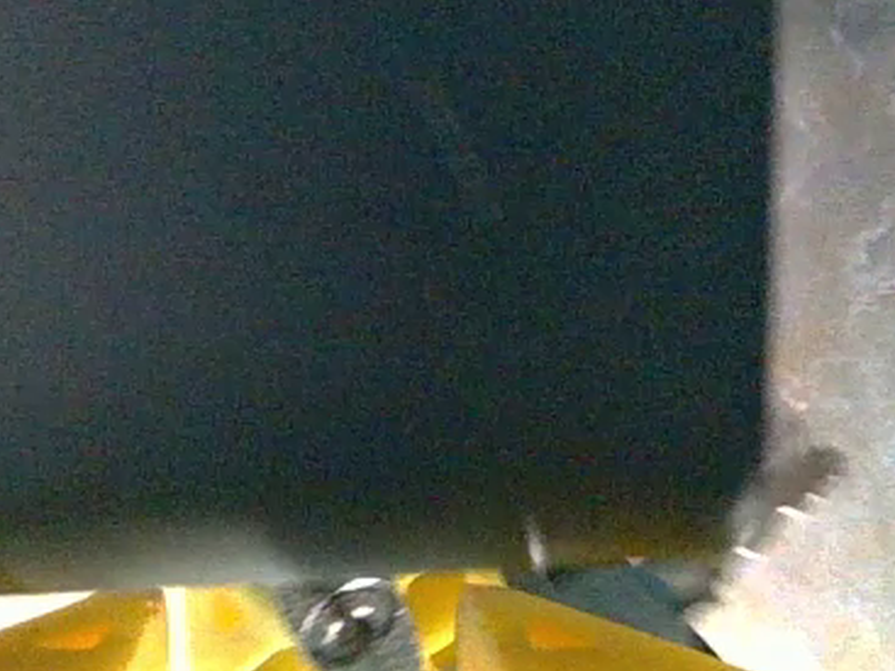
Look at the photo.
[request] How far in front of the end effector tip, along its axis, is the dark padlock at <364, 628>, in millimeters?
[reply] Around 15 mm forward.
